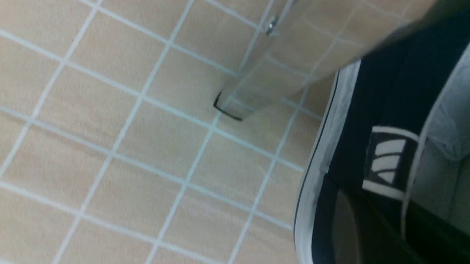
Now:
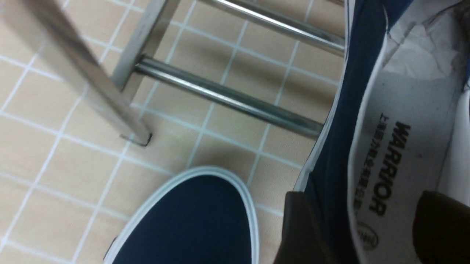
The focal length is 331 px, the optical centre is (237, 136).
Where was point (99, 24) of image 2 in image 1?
out of view
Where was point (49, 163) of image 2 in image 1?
[128, 122]
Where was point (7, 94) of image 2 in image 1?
[73, 29]
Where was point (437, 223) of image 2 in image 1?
on the gripper
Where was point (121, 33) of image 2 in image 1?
out of view
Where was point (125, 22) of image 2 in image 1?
out of view
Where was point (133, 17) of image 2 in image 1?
out of view
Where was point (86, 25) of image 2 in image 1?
out of view
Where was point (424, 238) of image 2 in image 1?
on the gripper
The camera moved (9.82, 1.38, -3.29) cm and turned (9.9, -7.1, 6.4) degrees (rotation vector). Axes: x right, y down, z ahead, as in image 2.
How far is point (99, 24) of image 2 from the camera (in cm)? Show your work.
Same point in image 1: out of view, so can't triangulate
Depth: about 27.9 cm
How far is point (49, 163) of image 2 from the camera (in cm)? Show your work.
Same point in image 1: (128, 122)
Lens distortion: small
With the camera's turn undone = (128, 122) rotated by (-9.9, 7.1, -6.4) degrees = (173, 189)
Shift in x = 173 - 49 = 124 px
Pixels from centre = 173 - 237 = -64 px
Depth = (focal length * move right - pixels from centre * move ahead) / shift = (331 * 9.82 - (-64) * (-3.29)) / 124 = (3250.42 - 210.56) / 124 = 3039.86 / 124 = 24.5 cm
